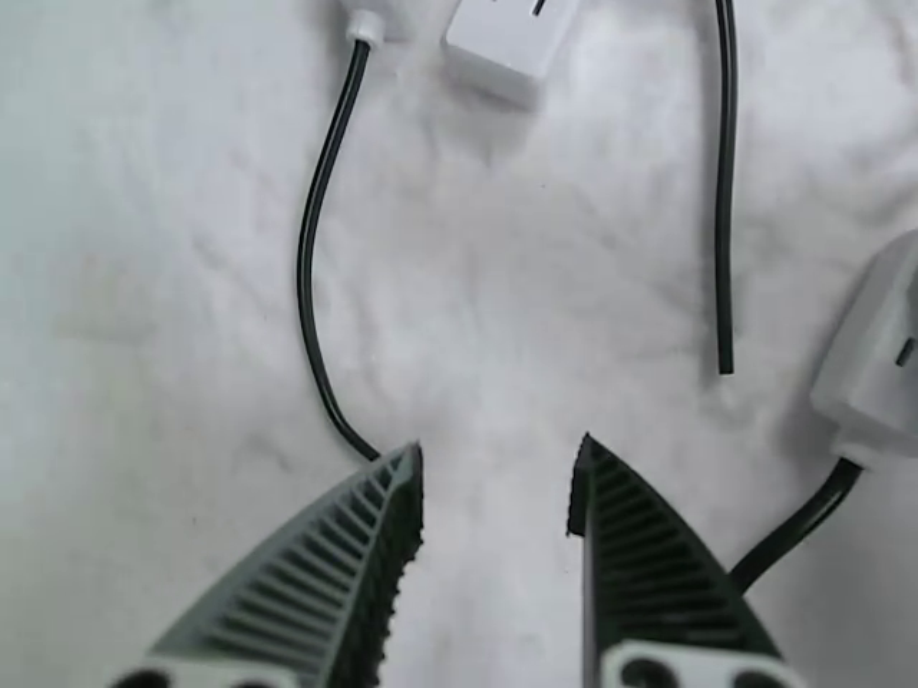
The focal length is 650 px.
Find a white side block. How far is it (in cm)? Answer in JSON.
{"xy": [874, 357], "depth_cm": 14.3}
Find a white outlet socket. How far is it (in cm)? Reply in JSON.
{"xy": [502, 37], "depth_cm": 16.3}
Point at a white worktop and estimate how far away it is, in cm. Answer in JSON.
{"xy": [174, 288], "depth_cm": 19.6}
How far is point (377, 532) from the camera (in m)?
0.099
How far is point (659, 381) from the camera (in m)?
0.169
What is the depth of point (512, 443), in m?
0.174
